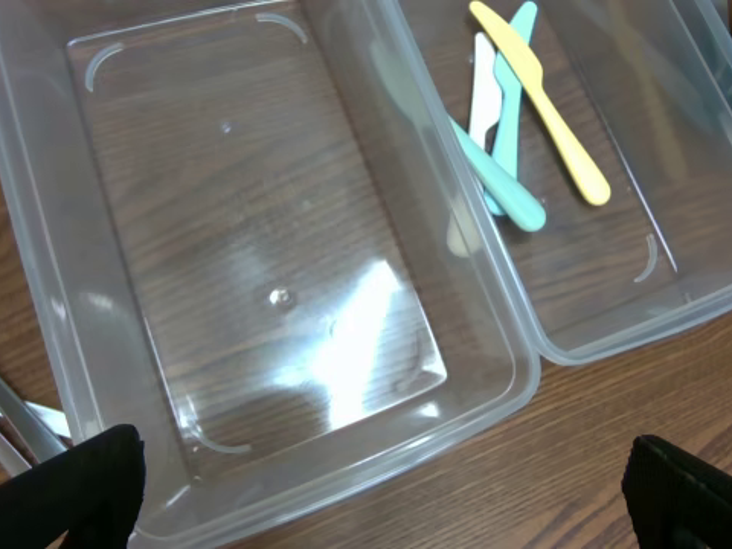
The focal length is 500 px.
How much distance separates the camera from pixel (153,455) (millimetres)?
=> about 246 millimetres
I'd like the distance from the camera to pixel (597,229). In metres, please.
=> about 0.340 metres
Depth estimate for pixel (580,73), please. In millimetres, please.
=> about 370 millimetres
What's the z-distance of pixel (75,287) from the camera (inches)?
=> about 8.6 inches
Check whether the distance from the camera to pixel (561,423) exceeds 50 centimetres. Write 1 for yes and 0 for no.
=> 0
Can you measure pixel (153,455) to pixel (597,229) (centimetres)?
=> about 30.7 centimetres
